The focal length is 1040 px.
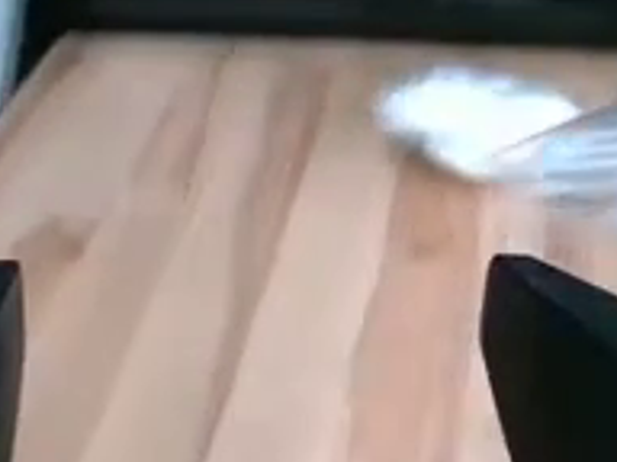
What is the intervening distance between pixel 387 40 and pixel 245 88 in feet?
0.299

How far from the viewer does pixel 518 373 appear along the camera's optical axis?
104 mm

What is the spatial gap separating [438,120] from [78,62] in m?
0.237

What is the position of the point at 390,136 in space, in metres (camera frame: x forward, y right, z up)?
(0.545, 0.040, 0.050)

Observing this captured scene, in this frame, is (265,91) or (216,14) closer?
(265,91)

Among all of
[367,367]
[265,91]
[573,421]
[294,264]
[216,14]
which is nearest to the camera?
[573,421]

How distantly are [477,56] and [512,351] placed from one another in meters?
0.515

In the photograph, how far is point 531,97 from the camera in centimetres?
51.6

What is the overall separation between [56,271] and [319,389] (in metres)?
0.141

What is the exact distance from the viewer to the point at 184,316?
44.9cm

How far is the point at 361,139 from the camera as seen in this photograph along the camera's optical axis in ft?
1.785

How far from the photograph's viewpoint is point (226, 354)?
430 mm

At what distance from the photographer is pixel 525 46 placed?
603 millimetres

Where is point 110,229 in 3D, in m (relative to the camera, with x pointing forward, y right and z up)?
(0.497, -0.096, 0.001)

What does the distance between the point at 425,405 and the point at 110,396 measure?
4.78 inches

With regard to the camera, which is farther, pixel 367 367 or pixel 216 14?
pixel 216 14

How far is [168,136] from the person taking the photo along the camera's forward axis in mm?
557

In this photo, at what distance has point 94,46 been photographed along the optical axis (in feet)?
2.106

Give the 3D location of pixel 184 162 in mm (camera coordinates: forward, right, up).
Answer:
(538, -65, 36)

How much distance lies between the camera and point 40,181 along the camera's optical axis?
0.531 metres

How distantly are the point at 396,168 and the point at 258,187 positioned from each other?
2.69 inches

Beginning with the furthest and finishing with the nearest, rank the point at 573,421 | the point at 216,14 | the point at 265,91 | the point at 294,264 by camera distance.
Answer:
1. the point at 216,14
2. the point at 265,91
3. the point at 294,264
4. the point at 573,421
